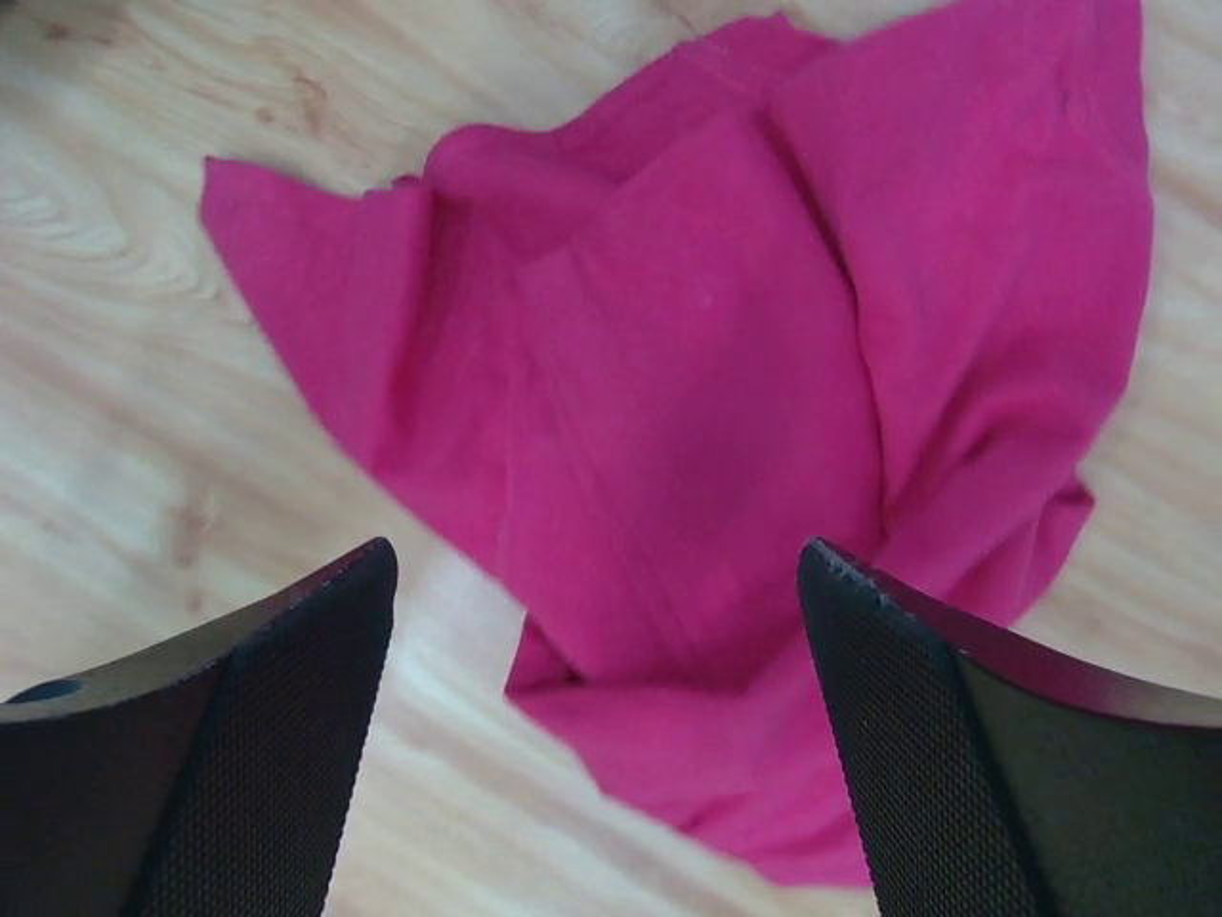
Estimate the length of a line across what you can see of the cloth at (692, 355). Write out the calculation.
Physical size ≈ 28.4 cm
Edges: (666, 55), (736, 854)
Apparent size = √((736 − 666)² + (854 − 55)²) = 802 px
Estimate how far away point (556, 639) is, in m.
0.26
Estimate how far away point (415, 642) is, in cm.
30.2
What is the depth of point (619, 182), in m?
0.26
